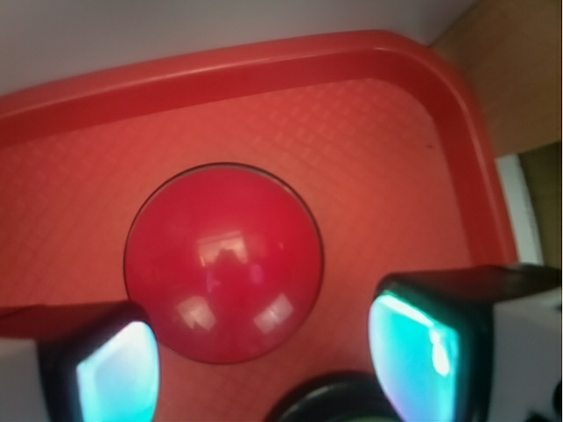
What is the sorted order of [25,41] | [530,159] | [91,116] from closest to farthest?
[25,41] → [91,116] → [530,159]

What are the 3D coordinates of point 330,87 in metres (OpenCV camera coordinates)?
(0.033, -0.067, 0.150)

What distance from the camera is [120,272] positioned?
0.423 feet

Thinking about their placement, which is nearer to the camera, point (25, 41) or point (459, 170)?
point (25, 41)

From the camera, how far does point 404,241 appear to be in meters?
0.15

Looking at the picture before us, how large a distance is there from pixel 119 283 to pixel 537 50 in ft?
0.69

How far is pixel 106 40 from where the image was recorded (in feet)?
0.37

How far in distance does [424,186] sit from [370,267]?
0.05 metres

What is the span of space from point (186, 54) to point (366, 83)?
93 mm

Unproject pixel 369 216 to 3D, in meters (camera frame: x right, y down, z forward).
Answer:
(0.052, 0.001, 0.148)

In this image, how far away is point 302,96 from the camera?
148mm

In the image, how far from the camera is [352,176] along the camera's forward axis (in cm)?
14.8

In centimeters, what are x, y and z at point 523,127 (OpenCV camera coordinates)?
(12.0, -4.1, 12.4)

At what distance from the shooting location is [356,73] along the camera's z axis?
14.8cm

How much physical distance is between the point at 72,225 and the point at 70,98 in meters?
0.06

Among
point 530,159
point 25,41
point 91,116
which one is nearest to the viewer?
point 25,41

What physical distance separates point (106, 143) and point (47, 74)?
0.04m

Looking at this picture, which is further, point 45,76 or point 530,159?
point 530,159

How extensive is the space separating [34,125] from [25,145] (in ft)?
0.04

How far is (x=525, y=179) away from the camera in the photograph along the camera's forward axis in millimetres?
170

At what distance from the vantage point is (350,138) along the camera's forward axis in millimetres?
150

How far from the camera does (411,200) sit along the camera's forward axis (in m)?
0.15
